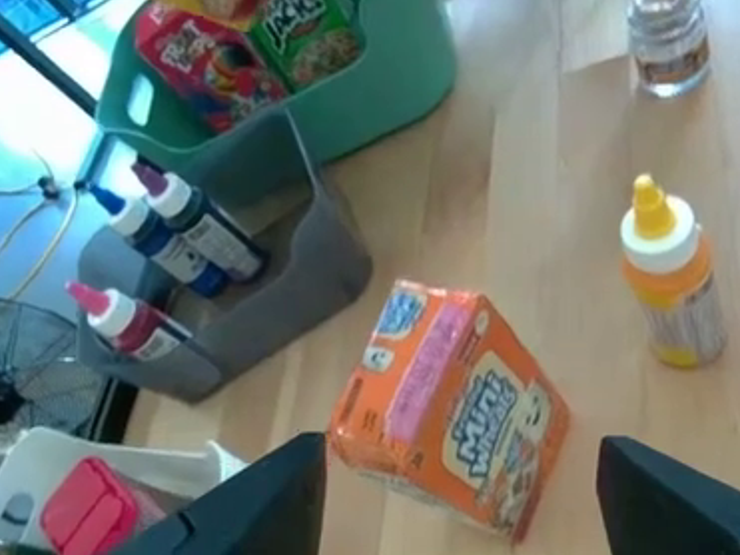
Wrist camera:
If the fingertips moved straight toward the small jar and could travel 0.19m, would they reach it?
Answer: nope
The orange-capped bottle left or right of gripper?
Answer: right
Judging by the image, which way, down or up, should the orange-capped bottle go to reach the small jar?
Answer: up
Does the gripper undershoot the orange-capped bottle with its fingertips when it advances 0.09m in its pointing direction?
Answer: yep
